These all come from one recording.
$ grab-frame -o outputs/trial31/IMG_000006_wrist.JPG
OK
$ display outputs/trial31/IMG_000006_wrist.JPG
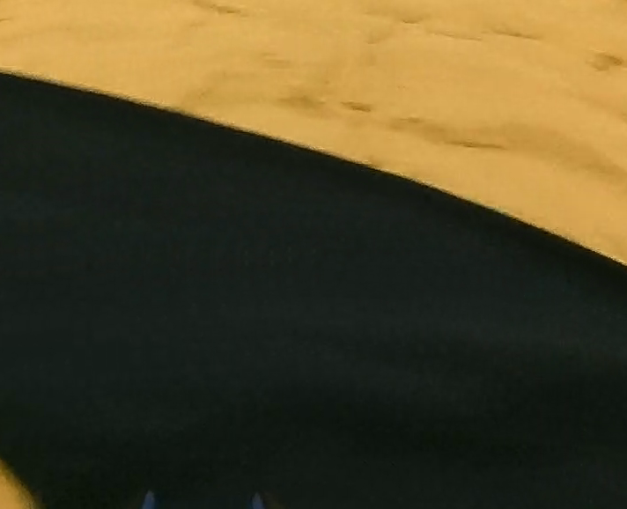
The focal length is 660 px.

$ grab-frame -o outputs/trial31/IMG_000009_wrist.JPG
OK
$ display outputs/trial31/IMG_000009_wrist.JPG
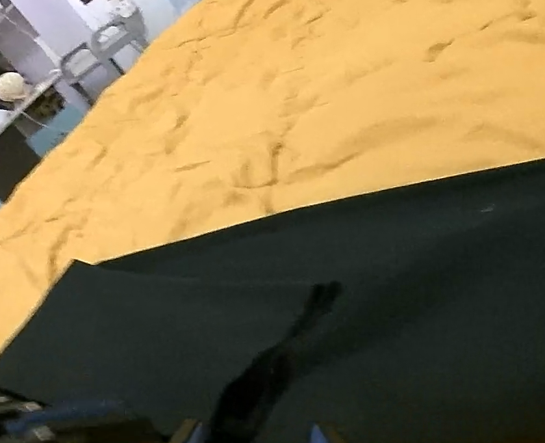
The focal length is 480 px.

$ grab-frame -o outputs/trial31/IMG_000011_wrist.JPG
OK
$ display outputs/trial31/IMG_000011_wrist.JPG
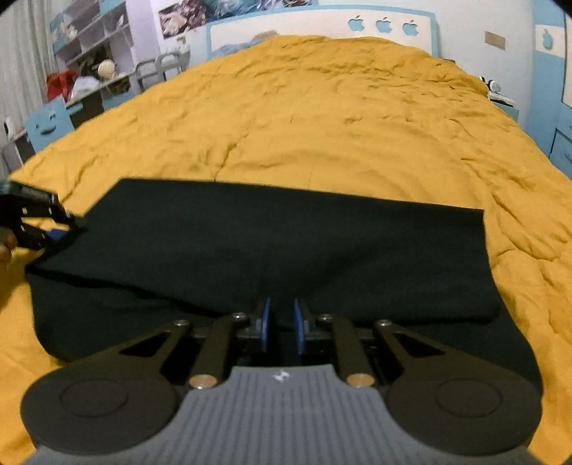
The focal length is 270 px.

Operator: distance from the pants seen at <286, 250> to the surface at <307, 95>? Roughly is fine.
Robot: about 609 mm
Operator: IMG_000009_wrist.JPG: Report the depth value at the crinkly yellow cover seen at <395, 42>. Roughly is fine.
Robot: about 579 mm
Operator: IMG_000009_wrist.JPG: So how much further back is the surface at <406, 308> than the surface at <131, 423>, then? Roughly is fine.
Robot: about 37 mm
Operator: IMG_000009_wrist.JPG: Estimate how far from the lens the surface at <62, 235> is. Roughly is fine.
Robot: about 675 mm
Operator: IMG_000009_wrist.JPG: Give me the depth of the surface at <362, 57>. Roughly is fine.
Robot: about 592 mm
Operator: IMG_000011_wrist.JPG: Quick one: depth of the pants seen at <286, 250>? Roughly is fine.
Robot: about 167 mm
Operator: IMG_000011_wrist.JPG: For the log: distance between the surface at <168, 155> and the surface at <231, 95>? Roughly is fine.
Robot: about 473 mm
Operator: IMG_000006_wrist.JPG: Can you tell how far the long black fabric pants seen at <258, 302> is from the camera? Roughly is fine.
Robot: about 276 mm
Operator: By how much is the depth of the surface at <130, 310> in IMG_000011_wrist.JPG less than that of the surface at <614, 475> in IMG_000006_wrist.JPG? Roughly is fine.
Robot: 78 mm
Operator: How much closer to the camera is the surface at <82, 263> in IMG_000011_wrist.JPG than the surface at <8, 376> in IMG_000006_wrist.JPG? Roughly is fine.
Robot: 58 mm
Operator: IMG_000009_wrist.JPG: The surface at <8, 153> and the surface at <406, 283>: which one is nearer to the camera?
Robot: the surface at <406, 283>
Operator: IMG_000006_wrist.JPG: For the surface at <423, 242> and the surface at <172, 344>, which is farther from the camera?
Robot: the surface at <423, 242>
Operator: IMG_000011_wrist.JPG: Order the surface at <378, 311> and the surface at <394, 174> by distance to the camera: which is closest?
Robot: the surface at <378, 311>
